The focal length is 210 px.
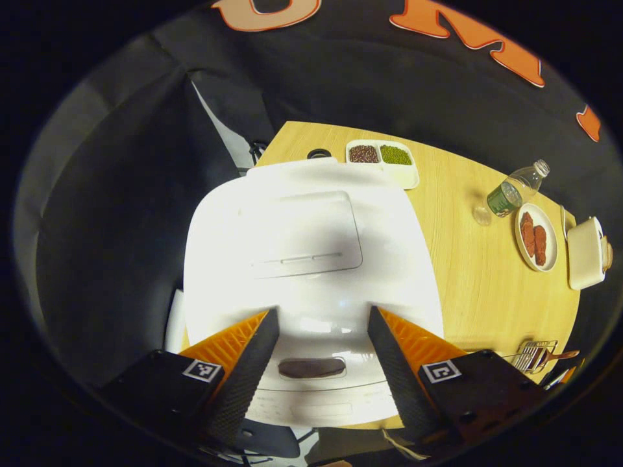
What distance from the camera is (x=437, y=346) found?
3.31 inches

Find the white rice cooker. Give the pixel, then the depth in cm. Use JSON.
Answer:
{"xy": [301, 259], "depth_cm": 17.8}

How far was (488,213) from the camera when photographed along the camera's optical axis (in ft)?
1.121

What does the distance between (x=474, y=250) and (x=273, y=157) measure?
1.695ft

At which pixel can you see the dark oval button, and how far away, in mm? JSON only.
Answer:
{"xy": [311, 368], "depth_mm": 139}

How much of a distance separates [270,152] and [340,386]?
1.792 ft

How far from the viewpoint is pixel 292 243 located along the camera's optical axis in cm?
18.6

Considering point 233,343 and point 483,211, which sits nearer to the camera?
point 233,343

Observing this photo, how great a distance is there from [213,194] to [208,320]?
0.530 ft

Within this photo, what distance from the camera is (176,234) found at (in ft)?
2.390

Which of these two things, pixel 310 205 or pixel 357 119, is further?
pixel 357 119

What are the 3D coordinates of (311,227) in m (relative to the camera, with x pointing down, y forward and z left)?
(-0.006, 0.190, 0.000)

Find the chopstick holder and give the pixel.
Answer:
(534, 355)

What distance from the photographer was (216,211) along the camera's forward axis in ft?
0.704

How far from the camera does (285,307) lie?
162mm

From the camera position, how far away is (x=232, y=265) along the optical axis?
183 millimetres

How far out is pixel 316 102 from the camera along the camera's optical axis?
0.499 metres

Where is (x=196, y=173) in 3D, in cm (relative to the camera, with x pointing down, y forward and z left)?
(-29.0, 75.3, 48.9)

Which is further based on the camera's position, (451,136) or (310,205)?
(451,136)

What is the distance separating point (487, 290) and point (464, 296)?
0.212ft
